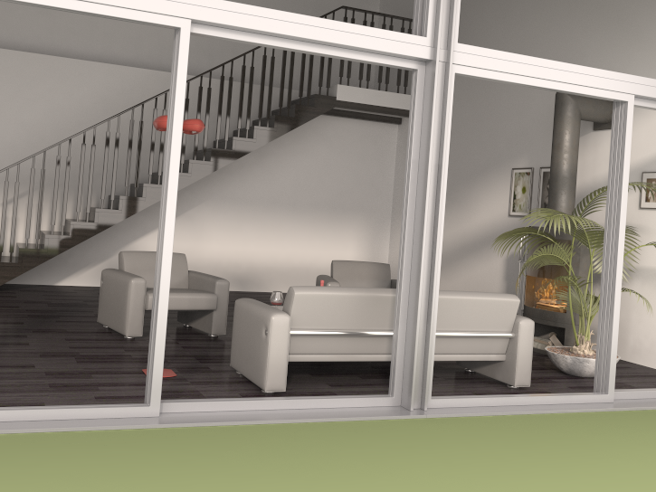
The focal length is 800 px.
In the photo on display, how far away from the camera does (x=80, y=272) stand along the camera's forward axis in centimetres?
1077

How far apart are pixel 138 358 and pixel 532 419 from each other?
2.93 metres

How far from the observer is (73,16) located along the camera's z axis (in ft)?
37.5

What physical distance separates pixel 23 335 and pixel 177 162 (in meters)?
3.14

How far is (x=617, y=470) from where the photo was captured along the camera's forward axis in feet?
13.7

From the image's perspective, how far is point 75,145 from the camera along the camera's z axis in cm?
1062

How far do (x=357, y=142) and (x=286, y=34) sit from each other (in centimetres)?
765

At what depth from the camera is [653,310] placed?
24.7 feet

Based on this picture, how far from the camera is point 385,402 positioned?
5.11 m

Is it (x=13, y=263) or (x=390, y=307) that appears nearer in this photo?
(x=390, y=307)

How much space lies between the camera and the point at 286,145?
11765mm

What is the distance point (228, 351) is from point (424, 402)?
2207mm

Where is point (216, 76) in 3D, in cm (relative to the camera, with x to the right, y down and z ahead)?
(-172, -263, 1231)

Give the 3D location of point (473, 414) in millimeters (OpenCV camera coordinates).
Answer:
(917, 1058, 5100)

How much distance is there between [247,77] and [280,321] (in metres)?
7.98

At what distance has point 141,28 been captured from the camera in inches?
465

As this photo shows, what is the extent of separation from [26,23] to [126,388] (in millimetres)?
7846

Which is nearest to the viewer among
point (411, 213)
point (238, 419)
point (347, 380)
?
point (238, 419)

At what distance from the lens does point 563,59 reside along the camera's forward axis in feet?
29.1

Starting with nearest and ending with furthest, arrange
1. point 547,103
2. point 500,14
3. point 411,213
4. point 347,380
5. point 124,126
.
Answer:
point 411,213, point 347,380, point 547,103, point 500,14, point 124,126

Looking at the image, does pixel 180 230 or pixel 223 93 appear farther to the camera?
pixel 180 230

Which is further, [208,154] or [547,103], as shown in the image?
[208,154]

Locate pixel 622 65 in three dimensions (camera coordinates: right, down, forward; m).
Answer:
(2.99, -1.83, 7.99)
